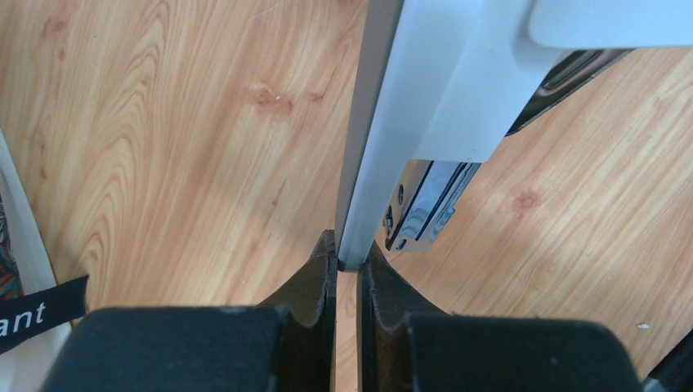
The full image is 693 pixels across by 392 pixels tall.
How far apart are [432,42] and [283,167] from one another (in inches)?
7.70

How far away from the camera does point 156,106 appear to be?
251 mm

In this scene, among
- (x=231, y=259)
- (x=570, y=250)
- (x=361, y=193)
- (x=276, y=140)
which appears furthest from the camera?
(x=231, y=259)

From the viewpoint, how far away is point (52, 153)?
28.0 centimetres

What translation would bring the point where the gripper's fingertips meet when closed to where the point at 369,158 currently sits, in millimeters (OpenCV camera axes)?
(5, -26, -78)

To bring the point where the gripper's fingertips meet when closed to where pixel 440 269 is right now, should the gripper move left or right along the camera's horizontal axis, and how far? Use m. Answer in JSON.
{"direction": "right", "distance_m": 0.057}

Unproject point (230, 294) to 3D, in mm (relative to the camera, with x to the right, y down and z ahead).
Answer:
(-92, 71, 264)

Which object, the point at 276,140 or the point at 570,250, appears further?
the point at 276,140

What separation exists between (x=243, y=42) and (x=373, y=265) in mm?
190

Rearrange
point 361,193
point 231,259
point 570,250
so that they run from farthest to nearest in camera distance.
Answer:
point 231,259
point 570,250
point 361,193

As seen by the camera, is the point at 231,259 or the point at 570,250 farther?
the point at 231,259

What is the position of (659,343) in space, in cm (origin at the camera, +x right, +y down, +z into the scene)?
(17.8, 8.4, 20.3)

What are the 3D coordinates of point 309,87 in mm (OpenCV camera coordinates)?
(-28, -71, 224)

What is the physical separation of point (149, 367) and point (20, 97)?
362mm

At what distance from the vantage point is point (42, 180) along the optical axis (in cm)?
28.7

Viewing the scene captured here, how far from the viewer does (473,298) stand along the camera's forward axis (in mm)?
223

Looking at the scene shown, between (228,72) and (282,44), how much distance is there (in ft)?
0.138

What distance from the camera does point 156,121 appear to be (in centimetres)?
25.4

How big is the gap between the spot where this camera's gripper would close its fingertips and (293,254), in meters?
0.107

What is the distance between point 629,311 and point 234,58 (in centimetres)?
28.9

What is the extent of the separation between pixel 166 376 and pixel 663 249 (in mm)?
251

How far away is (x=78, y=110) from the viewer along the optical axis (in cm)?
26.7

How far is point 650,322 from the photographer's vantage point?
0.202 m

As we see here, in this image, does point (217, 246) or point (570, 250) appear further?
point (217, 246)

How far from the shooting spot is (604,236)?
200mm

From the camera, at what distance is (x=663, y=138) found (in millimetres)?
186

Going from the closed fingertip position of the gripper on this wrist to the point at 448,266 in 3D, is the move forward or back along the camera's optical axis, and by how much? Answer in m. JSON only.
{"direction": "forward", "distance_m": 0.074}
